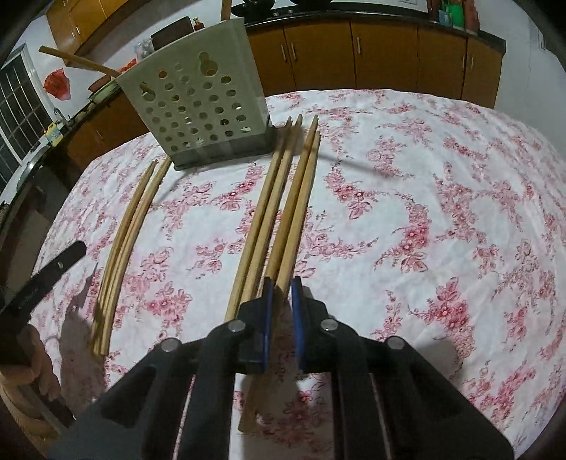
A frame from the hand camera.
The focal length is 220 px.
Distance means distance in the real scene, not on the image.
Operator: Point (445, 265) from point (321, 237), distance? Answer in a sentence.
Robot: It comes to 9.3 centimeters.
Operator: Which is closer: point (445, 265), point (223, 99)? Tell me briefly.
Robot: Closer: point (445, 265)
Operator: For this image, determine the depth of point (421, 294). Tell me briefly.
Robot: Estimated at 11.2 centimeters.
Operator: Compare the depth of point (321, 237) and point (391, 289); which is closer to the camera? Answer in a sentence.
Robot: Point (391, 289) sits closer.
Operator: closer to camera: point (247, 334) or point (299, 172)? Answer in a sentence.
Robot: It's point (247, 334).
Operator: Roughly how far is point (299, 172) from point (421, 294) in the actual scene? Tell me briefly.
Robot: Looks like 13.9 centimeters.
